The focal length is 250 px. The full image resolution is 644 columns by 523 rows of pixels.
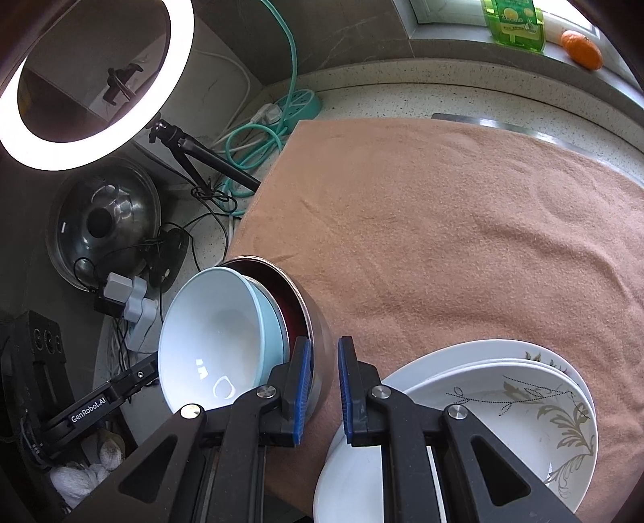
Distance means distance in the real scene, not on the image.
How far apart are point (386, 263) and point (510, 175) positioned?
0.487 ft

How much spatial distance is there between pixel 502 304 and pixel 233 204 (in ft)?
1.217

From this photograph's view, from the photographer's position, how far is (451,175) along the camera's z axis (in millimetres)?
192

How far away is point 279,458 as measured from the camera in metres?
0.184

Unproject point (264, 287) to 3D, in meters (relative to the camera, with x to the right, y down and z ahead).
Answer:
(-0.036, 0.005, 0.150)

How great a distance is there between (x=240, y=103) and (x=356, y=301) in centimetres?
49.6

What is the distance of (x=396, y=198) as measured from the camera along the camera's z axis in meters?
0.210

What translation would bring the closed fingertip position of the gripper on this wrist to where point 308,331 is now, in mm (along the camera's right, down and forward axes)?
(-9, -8, 4)

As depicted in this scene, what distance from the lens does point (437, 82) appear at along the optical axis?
0.277m

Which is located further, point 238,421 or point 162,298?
point 162,298

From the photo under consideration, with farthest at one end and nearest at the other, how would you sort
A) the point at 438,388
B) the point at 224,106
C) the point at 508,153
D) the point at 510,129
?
the point at 224,106, the point at 510,129, the point at 508,153, the point at 438,388

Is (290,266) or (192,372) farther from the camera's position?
(290,266)

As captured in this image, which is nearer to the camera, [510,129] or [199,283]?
[199,283]

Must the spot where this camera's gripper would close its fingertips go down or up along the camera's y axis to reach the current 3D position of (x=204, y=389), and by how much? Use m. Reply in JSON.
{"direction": "down", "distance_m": 0.035}

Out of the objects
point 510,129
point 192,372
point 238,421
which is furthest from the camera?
point 510,129

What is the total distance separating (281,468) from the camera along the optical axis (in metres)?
0.179

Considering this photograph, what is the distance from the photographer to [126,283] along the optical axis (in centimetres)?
36.1

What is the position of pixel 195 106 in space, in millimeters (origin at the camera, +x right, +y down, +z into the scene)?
(-248, -336, 348)

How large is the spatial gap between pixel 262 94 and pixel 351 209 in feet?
1.488

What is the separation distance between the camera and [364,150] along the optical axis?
24.8 cm

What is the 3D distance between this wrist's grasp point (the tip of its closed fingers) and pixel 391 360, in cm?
6.9

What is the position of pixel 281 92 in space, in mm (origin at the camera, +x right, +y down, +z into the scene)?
(-95, -421, 436)

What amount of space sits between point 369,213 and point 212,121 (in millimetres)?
410

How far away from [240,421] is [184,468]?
2.4cm

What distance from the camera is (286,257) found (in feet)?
0.799

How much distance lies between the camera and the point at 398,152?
22.6cm

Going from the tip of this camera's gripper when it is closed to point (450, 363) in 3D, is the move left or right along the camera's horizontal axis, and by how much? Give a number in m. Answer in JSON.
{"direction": "right", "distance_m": 0.075}
